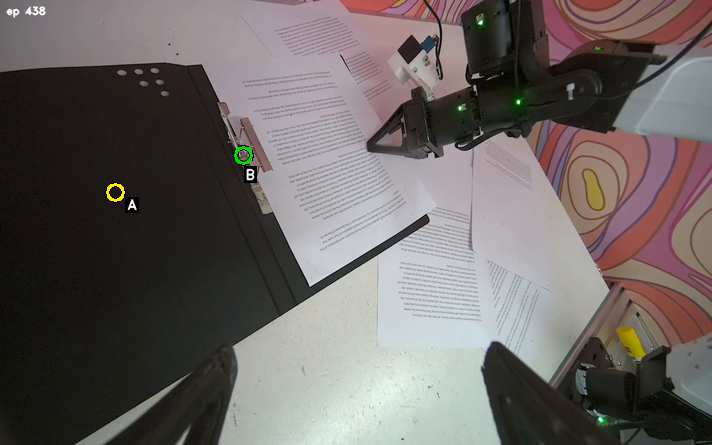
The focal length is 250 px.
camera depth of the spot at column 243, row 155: 298 millimetres.
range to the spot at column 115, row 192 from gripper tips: 280 millimetres.
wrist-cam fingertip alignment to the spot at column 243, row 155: Left: 134 millimetres, up: 16 millimetres.
